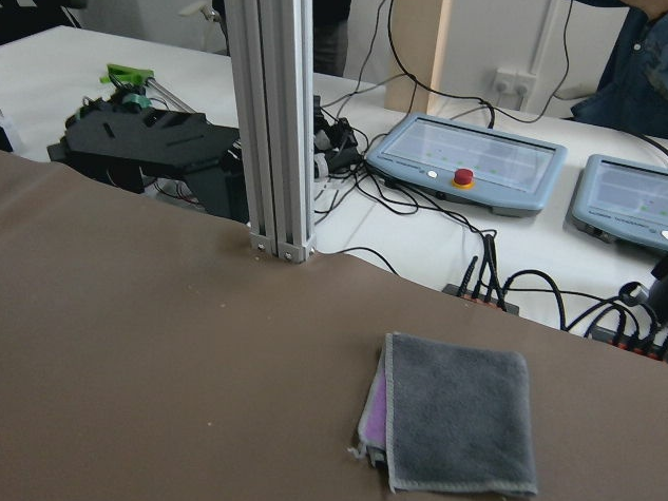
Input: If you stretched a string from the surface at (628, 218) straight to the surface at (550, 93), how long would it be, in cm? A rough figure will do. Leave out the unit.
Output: 164
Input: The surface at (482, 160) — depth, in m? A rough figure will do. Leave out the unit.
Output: 0.82
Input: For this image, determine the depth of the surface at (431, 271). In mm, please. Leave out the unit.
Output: 658
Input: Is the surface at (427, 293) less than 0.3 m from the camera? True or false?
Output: false
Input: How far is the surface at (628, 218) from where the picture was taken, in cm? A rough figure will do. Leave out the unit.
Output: 71
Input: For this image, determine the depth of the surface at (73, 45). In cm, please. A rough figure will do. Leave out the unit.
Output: 133
